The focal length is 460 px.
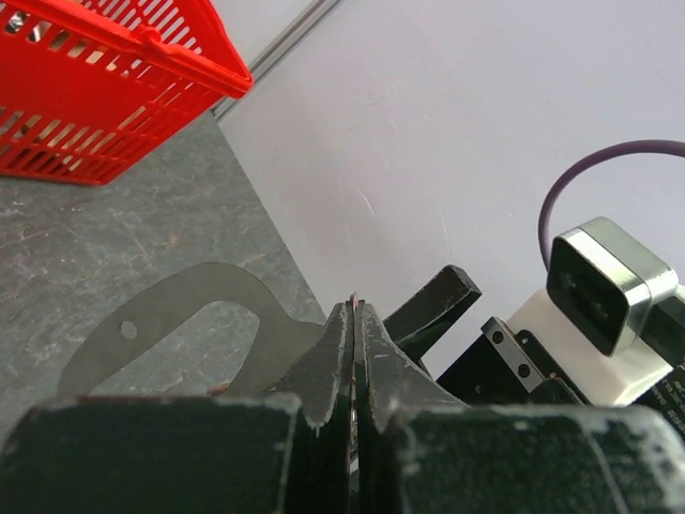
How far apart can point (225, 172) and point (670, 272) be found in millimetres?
791

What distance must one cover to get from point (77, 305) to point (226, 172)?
0.44 meters

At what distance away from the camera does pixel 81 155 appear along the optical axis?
510 millimetres

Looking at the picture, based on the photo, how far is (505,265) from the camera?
764mm

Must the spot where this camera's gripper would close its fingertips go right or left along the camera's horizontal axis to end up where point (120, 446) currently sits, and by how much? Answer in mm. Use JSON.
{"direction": "left", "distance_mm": 20}

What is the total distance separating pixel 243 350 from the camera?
63.2cm

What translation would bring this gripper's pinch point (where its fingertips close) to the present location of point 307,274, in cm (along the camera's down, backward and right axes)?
(1.6, -77.0, -7.2)

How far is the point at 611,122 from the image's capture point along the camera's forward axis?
2.261 feet

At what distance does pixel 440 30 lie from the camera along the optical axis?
79.8cm

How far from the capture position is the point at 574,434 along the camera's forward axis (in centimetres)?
3.1

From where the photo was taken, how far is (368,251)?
2.846 feet

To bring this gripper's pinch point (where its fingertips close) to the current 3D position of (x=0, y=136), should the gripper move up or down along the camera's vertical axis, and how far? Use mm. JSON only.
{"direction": "up", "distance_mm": 130}

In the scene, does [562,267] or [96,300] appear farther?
[96,300]

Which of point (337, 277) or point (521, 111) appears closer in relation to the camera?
point (521, 111)

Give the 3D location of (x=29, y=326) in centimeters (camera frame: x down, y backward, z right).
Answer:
(6.3, -43.0, -28.5)

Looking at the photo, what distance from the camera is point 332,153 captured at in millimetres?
895

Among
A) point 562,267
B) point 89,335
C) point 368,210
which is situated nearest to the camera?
point 562,267

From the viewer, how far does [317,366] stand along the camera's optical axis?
0.09 meters

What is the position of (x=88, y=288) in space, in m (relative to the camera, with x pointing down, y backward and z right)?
(0.034, -0.501, -0.270)

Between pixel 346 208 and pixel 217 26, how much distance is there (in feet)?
1.38

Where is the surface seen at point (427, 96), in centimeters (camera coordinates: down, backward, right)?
(-28.4, -81.3, 15.1)

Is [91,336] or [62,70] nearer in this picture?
[62,70]

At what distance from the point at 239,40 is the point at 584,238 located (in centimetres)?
84.7

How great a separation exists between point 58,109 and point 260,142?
54.8 cm

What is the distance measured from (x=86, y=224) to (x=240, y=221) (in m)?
0.29

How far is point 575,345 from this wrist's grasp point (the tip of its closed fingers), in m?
0.11

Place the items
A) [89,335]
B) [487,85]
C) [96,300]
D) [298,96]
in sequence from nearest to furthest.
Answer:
[89,335] < [96,300] < [487,85] < [298,96]
